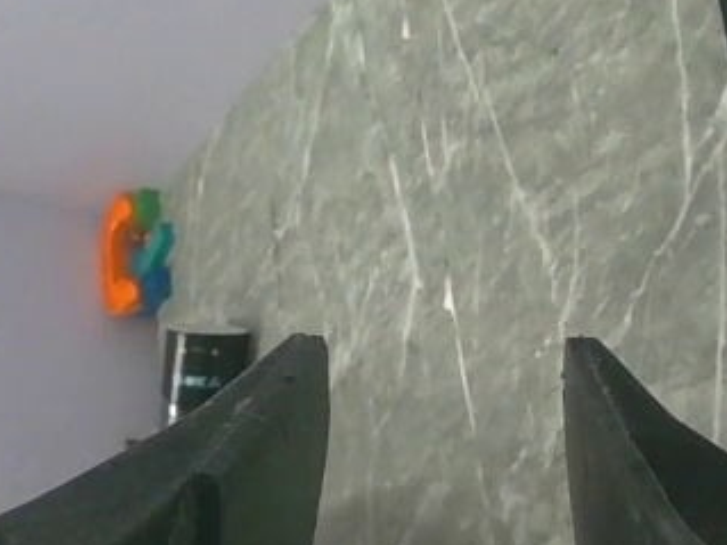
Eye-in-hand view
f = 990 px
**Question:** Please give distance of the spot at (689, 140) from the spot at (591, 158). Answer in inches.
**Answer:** The Euclidean distance from the spot at (689, 140) to the spot at (591, 158) measures 2.7 in.

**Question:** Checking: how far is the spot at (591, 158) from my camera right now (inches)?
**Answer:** The spot at (591, 158) appears at a camera distance of 20.1 in.

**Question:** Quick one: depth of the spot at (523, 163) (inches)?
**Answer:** The camera sees the spot at (523, 163) at a depth of 22.0 in.

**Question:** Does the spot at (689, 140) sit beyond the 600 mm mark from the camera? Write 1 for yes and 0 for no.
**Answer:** 0

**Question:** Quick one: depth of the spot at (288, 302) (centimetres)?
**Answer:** From where the picture was taken, the spot at (288, 302) is about 80.6 cm away.

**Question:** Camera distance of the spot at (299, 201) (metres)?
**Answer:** The spot at (299, 201) is at a depth of 0.801 m.

